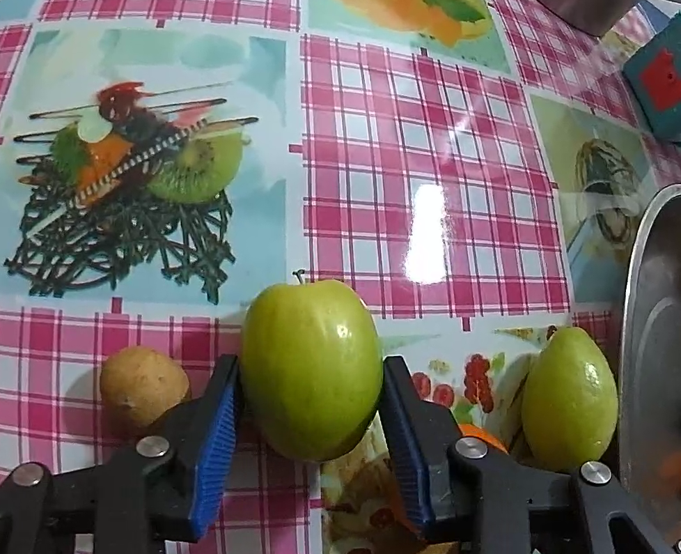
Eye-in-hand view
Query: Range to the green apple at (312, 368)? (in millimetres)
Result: ~98 millimetres
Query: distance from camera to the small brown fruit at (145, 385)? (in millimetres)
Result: ~101 millimetres
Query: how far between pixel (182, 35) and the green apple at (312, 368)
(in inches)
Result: ~5.7 inches
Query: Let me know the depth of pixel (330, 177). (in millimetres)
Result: ~153 millimetres
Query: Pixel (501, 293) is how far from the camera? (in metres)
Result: ~0.166 metres
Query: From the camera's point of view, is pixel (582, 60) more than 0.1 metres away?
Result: yes
